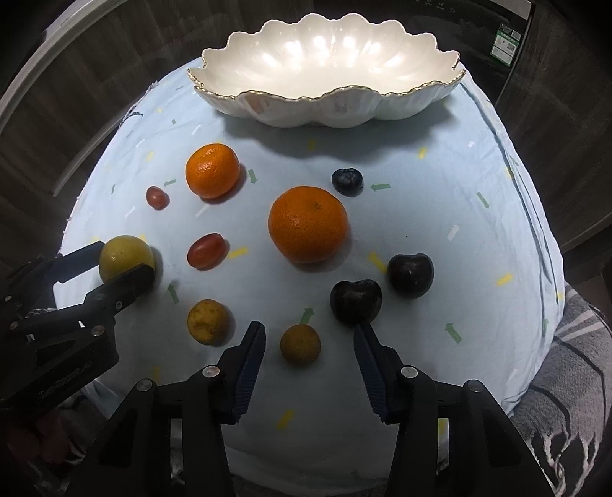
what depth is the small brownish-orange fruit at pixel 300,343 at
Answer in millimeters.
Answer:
119 millimeters.
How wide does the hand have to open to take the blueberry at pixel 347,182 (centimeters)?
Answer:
2.2 centimeters.
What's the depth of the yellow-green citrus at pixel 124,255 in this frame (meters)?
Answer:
0.126 meters.
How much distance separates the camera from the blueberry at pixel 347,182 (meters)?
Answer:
0.156 meters.
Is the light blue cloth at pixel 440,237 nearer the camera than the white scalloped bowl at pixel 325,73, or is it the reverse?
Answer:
The light blue cloth.
